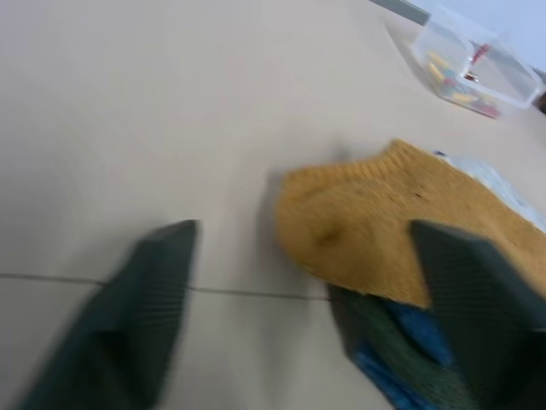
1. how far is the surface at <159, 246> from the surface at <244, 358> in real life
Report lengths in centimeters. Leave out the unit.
4.9
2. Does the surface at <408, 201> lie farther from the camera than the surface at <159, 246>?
yes
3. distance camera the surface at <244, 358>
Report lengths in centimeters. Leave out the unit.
10.6
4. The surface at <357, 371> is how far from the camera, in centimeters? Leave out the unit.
11.7
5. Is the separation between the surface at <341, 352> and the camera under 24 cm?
yes
